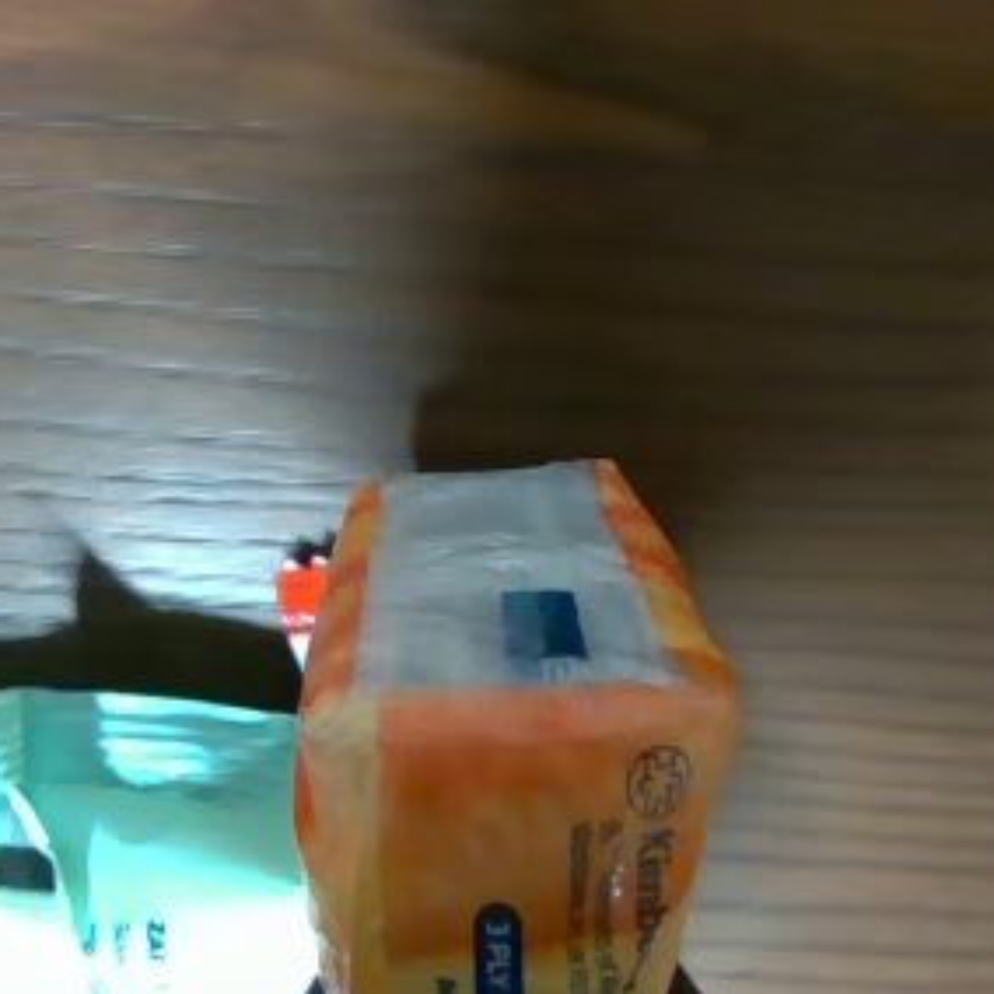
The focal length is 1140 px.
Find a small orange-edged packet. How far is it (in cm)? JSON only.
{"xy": [519, 736], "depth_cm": 6.2}
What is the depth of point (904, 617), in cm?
12.4
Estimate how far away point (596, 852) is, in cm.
6.4
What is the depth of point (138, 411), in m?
0.119
